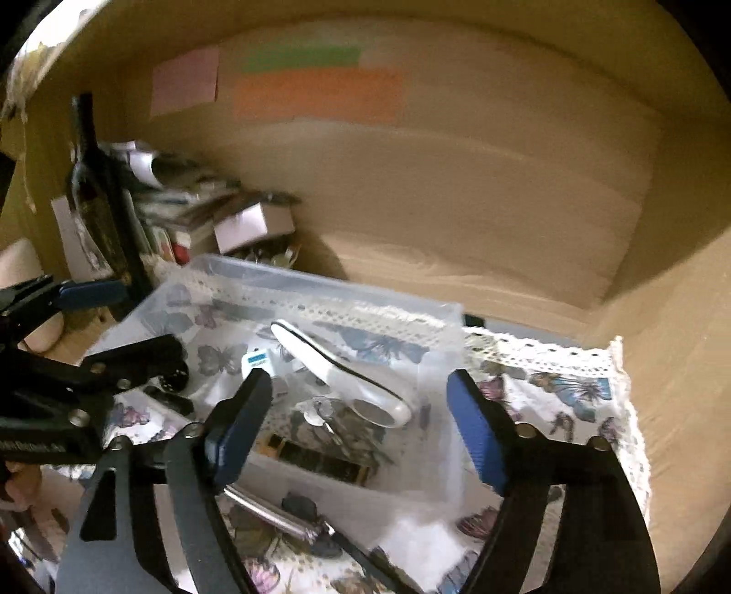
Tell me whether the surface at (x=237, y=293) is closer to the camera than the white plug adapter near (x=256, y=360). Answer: no
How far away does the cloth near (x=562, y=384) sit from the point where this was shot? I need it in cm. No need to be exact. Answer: 24cm from the camera.
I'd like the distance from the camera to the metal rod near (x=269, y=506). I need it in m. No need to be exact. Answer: It's roughly 0.15m from the lens.
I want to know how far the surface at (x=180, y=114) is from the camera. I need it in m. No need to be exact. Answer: About 0.28m from the camera.
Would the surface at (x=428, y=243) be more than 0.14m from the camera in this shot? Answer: yes
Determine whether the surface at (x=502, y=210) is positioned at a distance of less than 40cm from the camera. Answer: yes
